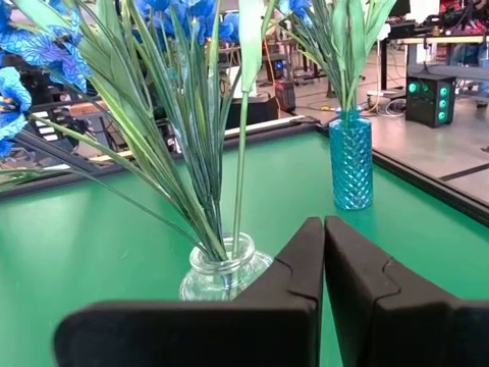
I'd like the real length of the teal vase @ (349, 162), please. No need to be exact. 13 cm.
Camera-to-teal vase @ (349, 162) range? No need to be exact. Close to 43 cm.
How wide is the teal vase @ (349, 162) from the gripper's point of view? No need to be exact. I'd say 5 cm.
